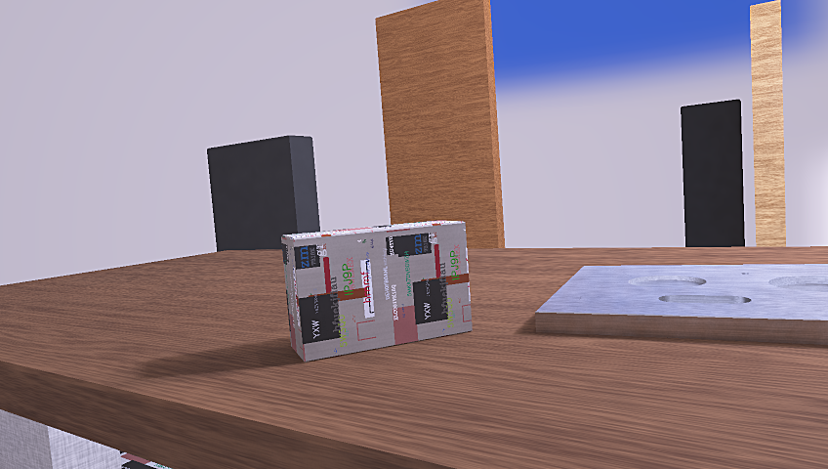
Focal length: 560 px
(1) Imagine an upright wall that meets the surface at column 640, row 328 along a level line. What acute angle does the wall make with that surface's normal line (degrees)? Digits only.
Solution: 90
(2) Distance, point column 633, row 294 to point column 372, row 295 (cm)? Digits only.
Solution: 15
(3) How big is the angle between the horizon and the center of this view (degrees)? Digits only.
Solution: 4
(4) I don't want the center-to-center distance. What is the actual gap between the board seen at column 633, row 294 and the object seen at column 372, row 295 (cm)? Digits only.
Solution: 3
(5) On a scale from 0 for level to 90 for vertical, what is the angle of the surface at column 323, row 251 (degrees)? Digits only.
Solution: 90
